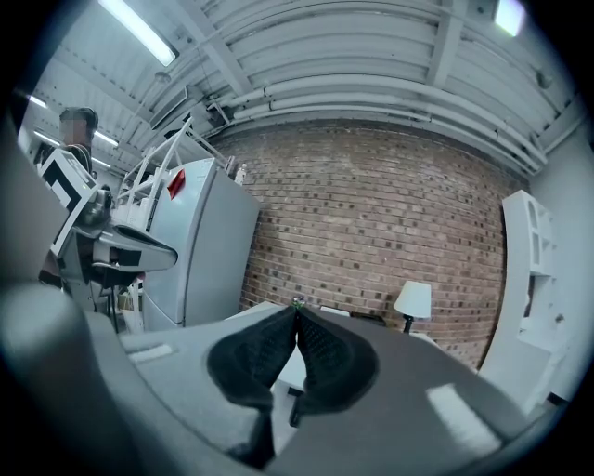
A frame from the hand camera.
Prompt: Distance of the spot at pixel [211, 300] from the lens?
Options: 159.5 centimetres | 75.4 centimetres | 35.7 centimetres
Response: 75.4 centimetres

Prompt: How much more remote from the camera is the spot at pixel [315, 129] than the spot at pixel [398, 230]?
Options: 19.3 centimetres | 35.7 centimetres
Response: 35.7 centimetres

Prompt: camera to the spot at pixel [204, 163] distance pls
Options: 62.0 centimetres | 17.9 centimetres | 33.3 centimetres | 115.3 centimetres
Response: 62.0 centimetres

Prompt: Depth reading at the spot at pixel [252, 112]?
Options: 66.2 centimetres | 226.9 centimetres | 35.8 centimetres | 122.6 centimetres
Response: 122.6 centimetres

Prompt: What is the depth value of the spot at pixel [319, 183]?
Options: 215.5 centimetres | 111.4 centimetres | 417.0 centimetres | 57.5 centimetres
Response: 111.4 centimetres

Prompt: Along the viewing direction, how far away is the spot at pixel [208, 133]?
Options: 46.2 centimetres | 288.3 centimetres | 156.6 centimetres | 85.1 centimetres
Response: 156.6 centimetres

